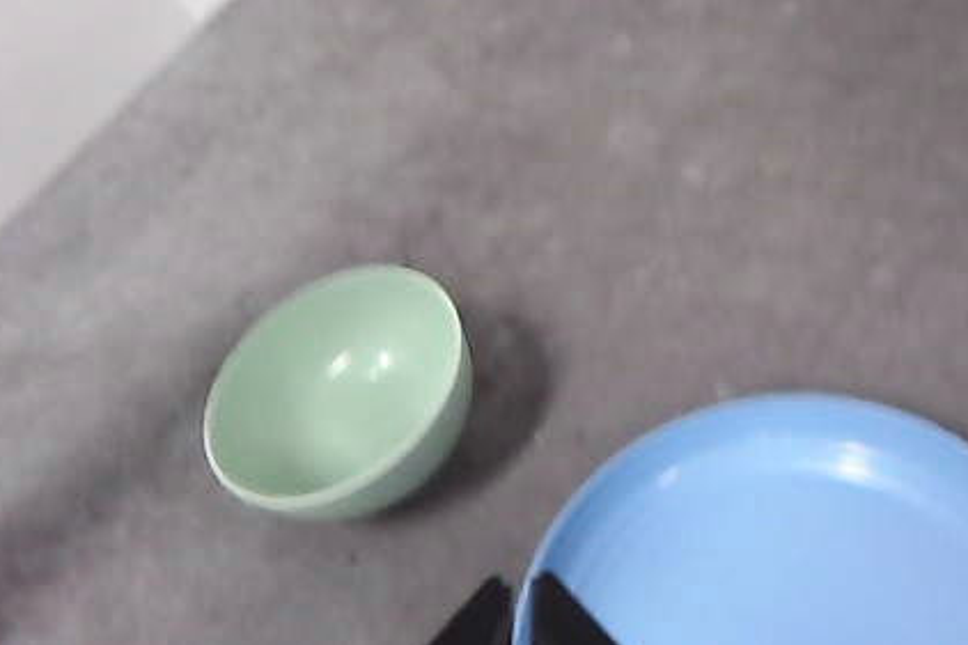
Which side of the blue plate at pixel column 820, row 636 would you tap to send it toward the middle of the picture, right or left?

right

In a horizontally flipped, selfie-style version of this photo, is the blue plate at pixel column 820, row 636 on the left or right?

left

